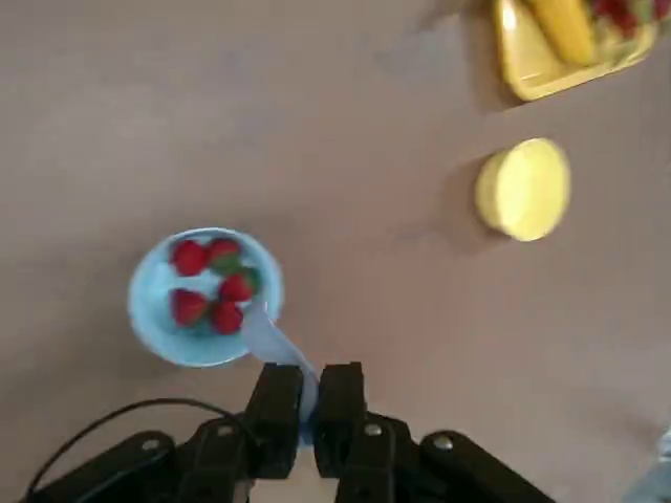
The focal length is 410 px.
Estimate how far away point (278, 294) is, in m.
0.358
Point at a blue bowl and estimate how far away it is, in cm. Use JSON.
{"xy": [196, 346], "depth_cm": 35.8}
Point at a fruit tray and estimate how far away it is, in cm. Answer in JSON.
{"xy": [535, 72], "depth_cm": 50.1}
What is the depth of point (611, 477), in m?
0.773
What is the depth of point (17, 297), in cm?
31.7
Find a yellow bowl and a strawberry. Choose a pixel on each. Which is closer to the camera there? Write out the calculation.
Yellow bowl: at (522, 188), depth ≈ 51.8 cm
Strawberry: at (190, 257), depth ≈ 33.6 cm
Comparison: 33.6 < 51.8
Closer to the camera: strawberry
